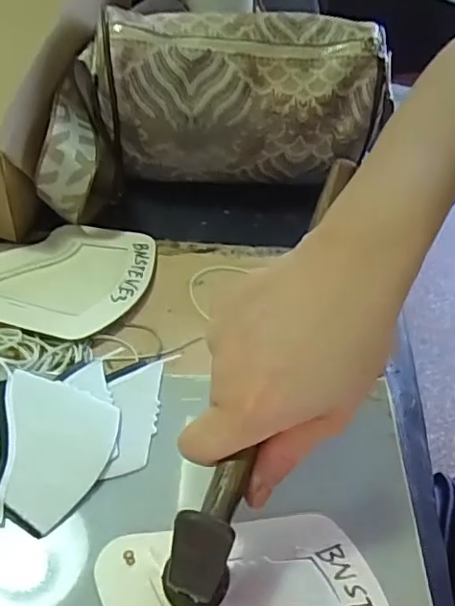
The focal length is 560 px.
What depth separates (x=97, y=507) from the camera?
0.908ft

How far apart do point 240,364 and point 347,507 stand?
0.368 ft

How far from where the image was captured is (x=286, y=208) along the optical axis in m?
0.542

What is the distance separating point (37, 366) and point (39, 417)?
0.062 m

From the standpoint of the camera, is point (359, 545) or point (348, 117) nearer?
point (359, 545)

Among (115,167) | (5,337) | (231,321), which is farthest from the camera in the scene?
(115,167)

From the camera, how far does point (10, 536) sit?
0.269m

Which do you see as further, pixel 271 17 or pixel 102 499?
pixel 271 17

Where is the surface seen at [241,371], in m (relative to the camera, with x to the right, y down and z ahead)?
(0.006, 0.028, 0.226)

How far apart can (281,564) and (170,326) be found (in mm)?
189

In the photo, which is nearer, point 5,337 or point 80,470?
point 80,470

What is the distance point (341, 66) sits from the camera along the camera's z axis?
18.41 inches

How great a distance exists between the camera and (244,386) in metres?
0.224

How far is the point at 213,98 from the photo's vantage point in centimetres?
46.5

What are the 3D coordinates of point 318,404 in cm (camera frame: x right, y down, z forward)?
(3.8, 4.3, 23.0)

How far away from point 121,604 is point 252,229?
34.9 centimetres

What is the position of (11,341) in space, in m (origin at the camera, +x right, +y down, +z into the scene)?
(-0.139, 0.026, 0.372)

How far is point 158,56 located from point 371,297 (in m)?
0.299

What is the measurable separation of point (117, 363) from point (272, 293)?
0.521ft

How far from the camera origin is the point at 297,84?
1.538ft

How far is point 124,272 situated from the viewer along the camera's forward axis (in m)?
0.423

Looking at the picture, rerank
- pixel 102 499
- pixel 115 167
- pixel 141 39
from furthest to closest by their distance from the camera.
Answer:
pixel 115 167 > pixel 141 39 > pixel 102 499

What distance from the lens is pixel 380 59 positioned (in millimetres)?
456
